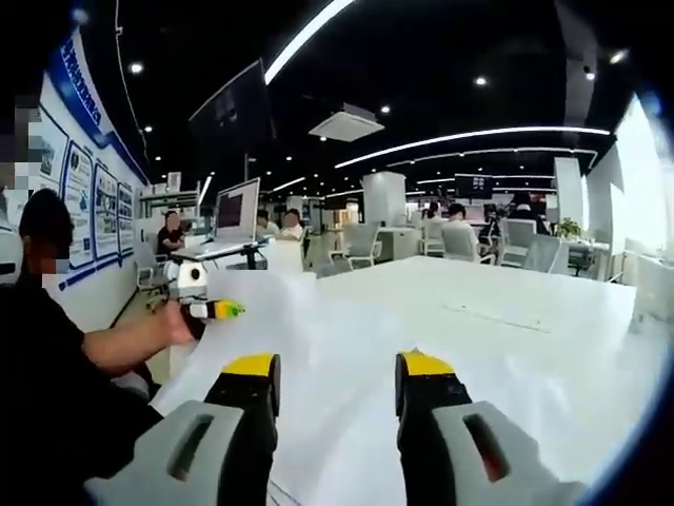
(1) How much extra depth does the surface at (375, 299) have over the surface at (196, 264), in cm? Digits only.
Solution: 22
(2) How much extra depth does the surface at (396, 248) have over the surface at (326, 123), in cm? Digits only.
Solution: 79
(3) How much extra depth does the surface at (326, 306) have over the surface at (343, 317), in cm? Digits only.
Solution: 8
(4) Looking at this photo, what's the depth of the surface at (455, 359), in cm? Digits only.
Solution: 28
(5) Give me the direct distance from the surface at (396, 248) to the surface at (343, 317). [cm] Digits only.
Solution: 346
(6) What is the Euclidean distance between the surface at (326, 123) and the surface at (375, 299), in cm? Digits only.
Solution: 323
